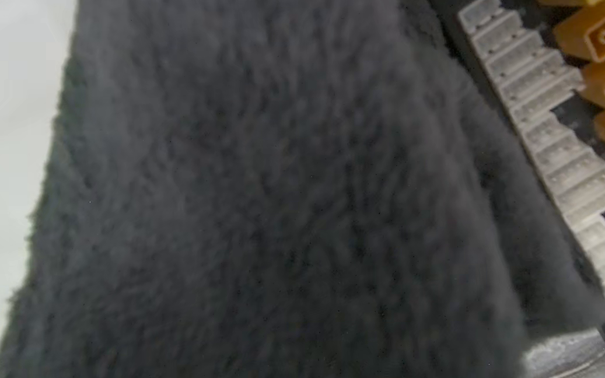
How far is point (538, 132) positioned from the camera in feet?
0.32

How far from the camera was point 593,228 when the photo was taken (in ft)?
0.34

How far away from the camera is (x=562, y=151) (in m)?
0.10

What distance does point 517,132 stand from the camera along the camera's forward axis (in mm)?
99

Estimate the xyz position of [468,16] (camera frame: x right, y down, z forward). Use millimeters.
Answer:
(42, -41, 90)

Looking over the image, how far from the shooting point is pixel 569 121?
95mm

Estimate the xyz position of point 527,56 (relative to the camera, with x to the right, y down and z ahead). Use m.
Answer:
(0.059, -0.032, 0.091)

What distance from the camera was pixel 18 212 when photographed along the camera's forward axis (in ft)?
0.50

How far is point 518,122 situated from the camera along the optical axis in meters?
0.10

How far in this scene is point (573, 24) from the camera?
0.08 meters

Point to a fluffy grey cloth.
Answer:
(265, 163)
